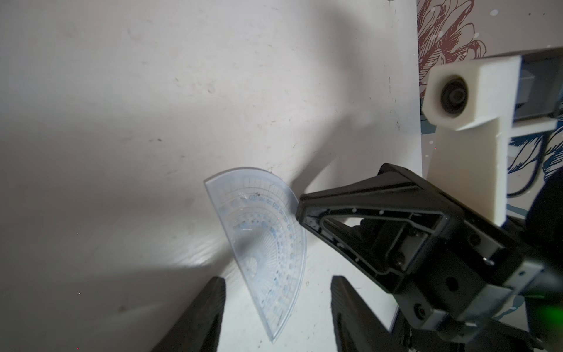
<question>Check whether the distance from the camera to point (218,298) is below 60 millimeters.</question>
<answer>no</answer>
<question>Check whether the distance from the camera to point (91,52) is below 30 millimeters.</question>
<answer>no</answer>
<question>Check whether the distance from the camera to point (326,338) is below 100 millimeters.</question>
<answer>no</answer>
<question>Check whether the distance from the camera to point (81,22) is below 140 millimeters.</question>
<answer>yes</answer>
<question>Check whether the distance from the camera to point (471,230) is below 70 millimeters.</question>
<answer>no</answer>
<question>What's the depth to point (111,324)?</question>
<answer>7 centimeters</answer>
